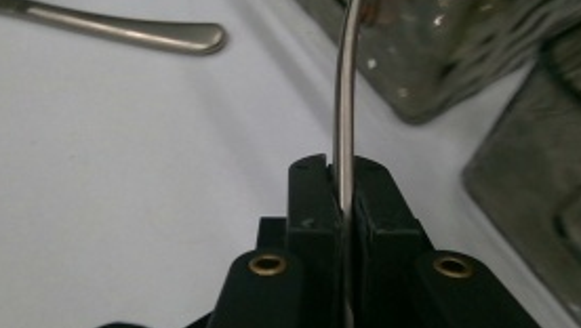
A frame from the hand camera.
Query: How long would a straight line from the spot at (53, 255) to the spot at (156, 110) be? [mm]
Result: 74
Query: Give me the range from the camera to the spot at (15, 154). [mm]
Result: 201
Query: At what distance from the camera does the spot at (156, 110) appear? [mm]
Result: 207
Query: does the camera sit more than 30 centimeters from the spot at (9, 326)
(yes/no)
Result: no
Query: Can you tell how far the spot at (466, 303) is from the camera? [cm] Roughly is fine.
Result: 6
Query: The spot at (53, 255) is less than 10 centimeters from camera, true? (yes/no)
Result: no
